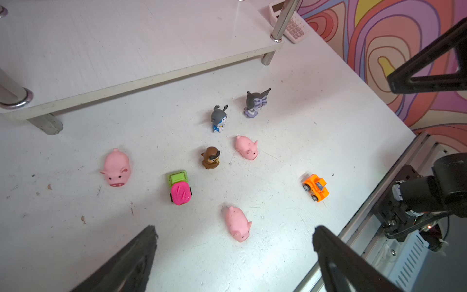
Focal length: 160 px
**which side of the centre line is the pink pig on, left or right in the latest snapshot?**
left

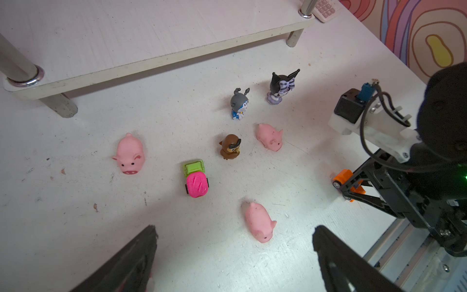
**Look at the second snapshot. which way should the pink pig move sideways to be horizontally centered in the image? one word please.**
right

